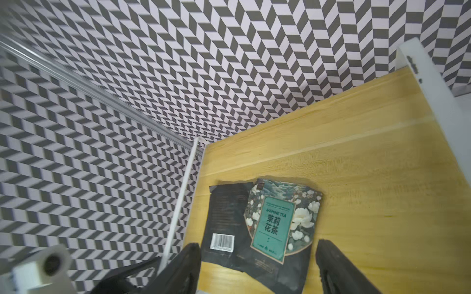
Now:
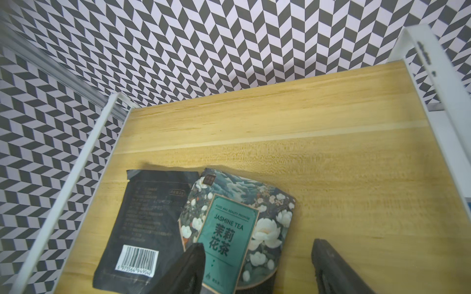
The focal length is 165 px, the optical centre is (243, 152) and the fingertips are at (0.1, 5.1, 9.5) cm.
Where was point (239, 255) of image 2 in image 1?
[284, 233]
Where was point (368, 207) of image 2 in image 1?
[380, 193]
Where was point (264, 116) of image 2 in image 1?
[294, 135]
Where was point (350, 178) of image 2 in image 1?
[365, 173]
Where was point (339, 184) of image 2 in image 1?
[356, 178]
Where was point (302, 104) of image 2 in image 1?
[323, 120]
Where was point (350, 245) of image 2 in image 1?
[366, 223]
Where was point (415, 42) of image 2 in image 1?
[405, 57]
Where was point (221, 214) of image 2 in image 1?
[270, 208]
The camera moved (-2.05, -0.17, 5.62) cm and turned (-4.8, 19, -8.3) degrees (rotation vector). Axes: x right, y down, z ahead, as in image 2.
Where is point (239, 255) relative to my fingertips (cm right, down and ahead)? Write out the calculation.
In image 1: (284, 233)
Lens distortion: small
Corrected for the turn = (284, 233) rotated by (4.8, -19, 8.3) degrees = (218, 216)
Disparity in y = 216 - 255 = -39 px
Pixels from centre = 216 - 152 = 64 px
Depth = (focal length * move down - pixels from centre * move ahead) / disparity = (165 * (-0.17) - 64 * 5.62) / (-39) = (-28.05 - 359.68) / (-39) = -387.73 / (-39) = 9.9 cm
Right of the camera ~ -0.3 cm
Down from the camera ~ 5.8 cm
From the fingertips = (right, down, depth) - fingertips = (-0.3, 5.8, 9.9) - (0.1, 5.1, 9.5) = (-0.4, 0.7, 0.4) cm
If I closed now, would that point be between the fingertips? yes
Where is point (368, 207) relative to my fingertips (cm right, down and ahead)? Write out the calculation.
In image 1: (380, 193)
Lens distortion: small
Corrected for the turn = (380, 193) rotated by (4.8, -19, 8.3) degrees = (299, 185)
Disparity in x = 299 - 368 = -69 px
Pixels from centre = 299 - 243 = 56 px
Depth = (focal length * move right - pixels from centre * move ahead) / disparity = (165 * (-2.05) - 56 * 5.62) / (-69) = (-338.25 - 314.72) / (-69) = -652.97 / (-69) = 9.5 cm
Right of the camera ~ 7.1 cm
Down from the camera ~ 2.9 cm
From the fingertips = (right, down, depth) - fingertips = (7.1, 2.9, 9.5) - (0.1, 5.1, 9.5) = (7.0, -2.2, 0.0) cm
If I closed now, would that point be between the fingertips? no
